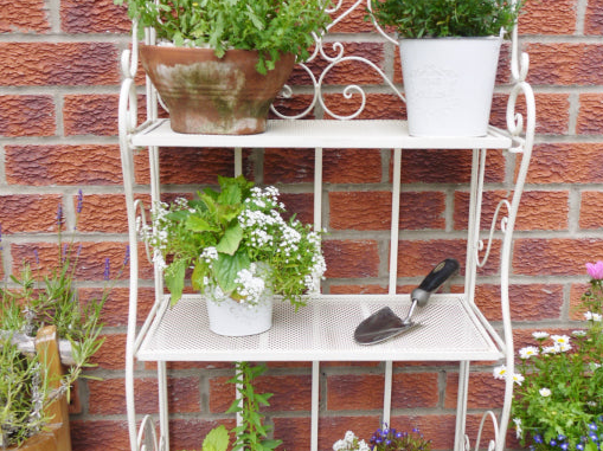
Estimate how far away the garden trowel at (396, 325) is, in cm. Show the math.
Opposite edges: (355, 342), (459, 265)
Real size: about 26.3 cm
Size in pixels = sqrt((459 - 355)^2 + (342 - 265)^2) = 129 px
Focal length: about 730 px
Depth = focal length * real size / size in pixels = 730 * 26.3 / 129 = 148.8 cm
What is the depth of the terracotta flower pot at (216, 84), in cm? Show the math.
Opposite edges: (138, 53), (294, 63)
Real size: about 26.8 cm
Size in pixels = sqrt((294 - 138)^2 + (63 - 53)^2) = 156 px
Depth = focal length * real size / size in pixels = 730 * 26.8 / 156 = 125.4 cm
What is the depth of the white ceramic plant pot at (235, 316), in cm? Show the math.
Opposite edges: (208, 317), (272, 315)
Real size: about 12.6 cm
Size in pixels = sqrt((272 - 208)^2 + (317 - 315)^2) = 64 px
Depth = focal length * real size / size in pixels = 730 * 12.6 / 64 = 143.7 cm
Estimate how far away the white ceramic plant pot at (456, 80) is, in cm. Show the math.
Opposite edges: (399, 47), (500, 47)
Real size: about 17.9 cm
Size in pixels = 500 - 399 = 101 px
Depth = focal length * real size / size in pixels = 730 * 17.9 / 101 = 129.4 cm
